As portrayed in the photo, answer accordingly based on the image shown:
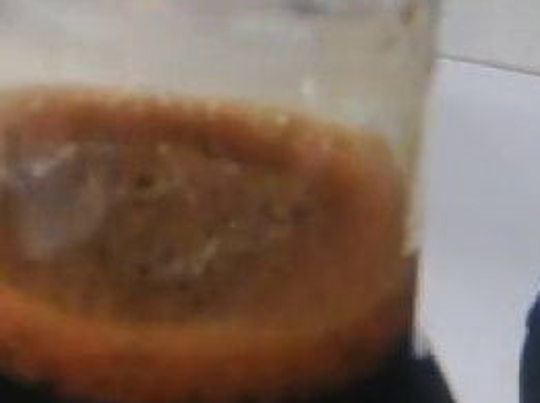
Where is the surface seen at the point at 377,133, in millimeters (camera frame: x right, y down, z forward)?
(49, -31, 475)

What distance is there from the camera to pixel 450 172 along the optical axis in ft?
1.485

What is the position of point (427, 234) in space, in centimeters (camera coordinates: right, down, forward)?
(6.0, 1.2, 41.1)

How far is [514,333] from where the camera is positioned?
0.371 metres

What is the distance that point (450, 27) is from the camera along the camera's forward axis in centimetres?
59.6

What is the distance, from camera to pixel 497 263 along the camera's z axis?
1.323 feet

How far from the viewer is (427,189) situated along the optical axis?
43.8cm

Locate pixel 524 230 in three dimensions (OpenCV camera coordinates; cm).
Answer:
(9.9, 1.0, 42.5)

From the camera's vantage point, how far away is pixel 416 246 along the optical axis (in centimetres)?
40.4

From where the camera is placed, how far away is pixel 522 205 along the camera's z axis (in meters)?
0.439

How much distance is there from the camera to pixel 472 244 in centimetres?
41.1

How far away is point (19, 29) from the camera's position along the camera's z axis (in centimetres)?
49.5
